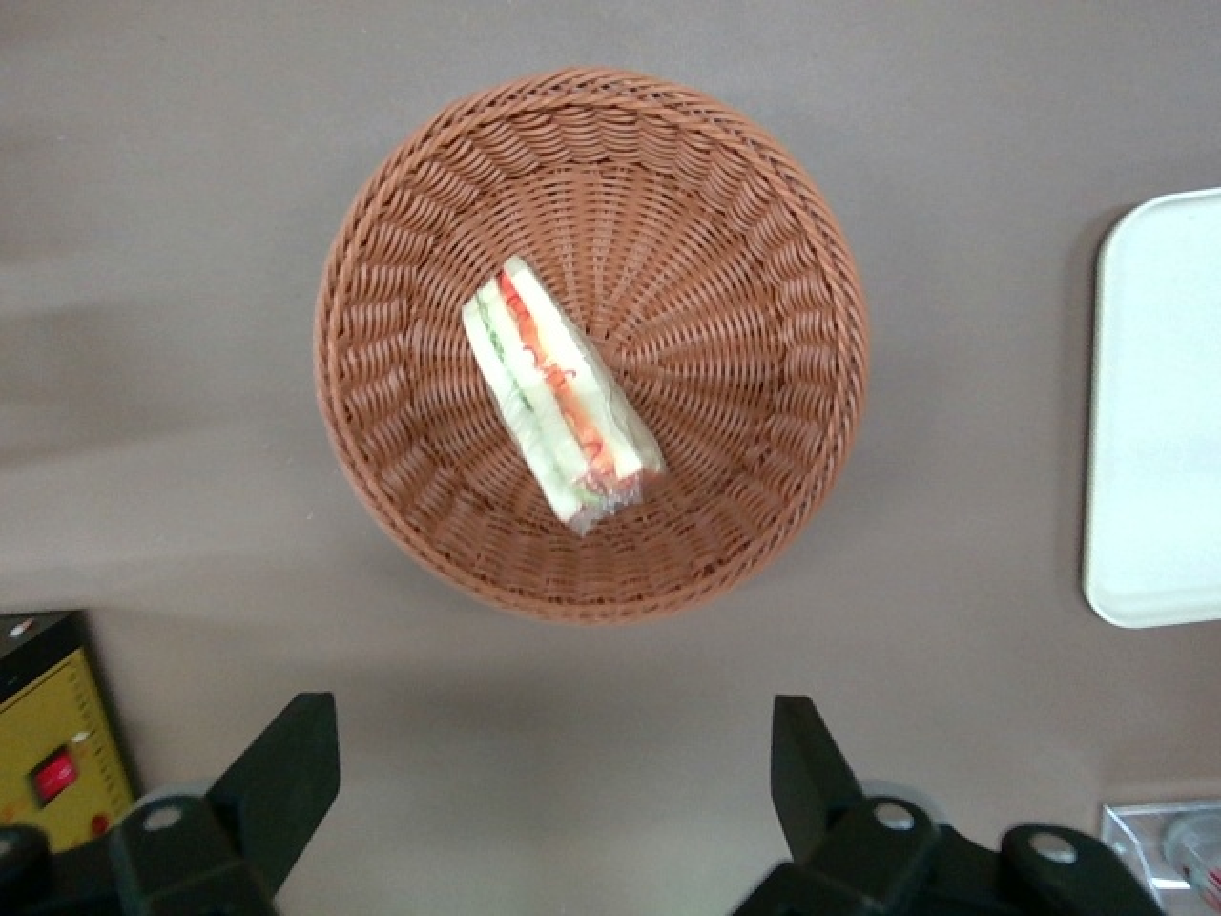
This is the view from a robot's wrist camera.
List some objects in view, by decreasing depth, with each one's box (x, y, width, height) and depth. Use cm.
yellow black box: [0, 611, 137, 240]; 47.8 cm
white plastic tray: [1084, 189, 137, 439]; 47.0 cm
brown wicker basket: [317, 69, 551, 555]; 41.8 cm
wrapped sandwich: [462, 258, 202, 276]; 34.9 cm

